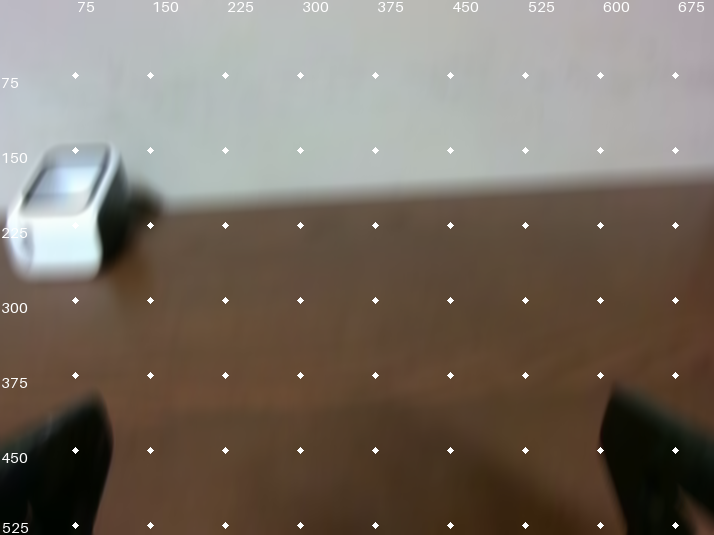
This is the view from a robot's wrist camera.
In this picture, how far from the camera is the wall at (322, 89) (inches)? 21.2 in
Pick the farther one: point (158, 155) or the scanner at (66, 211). Point (158, 155)
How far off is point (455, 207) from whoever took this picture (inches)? 22.6 in
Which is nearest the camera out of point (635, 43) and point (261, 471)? Point (261, 471)
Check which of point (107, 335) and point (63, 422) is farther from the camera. Point (107, 335)
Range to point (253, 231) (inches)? 21.0 in
